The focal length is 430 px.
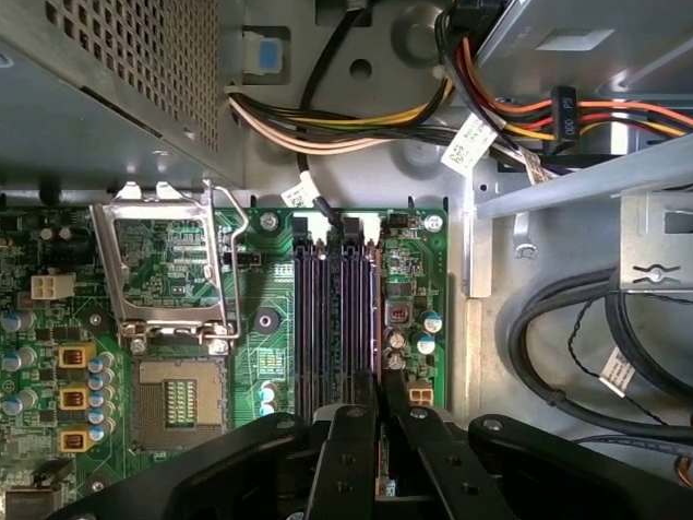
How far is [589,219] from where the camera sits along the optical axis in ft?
0.674

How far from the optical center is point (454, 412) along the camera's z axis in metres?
0.203

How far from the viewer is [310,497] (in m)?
0.077

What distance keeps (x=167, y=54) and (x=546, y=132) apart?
137 mm

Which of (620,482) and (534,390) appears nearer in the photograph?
(620,482)

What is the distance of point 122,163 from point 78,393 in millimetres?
108

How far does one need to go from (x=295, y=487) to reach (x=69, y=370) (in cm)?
13.7

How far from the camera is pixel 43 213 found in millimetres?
187

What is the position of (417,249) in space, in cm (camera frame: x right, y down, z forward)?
(3.1, -0.5, 19.1)

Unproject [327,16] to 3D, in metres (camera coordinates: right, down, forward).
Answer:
(-0.008, -0.111, 0.197)

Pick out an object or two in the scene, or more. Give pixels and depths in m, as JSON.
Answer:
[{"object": "ram", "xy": [377, 319], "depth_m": 0.185}]

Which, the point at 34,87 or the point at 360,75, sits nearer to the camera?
the point at 34,87

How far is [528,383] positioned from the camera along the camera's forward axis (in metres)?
0.200

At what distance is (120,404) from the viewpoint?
7.48 inches

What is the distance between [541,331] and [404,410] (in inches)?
4.57

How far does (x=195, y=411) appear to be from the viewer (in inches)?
7.49

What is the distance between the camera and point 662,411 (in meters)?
0.203

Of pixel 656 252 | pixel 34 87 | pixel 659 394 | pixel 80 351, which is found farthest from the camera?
pixel 659 394
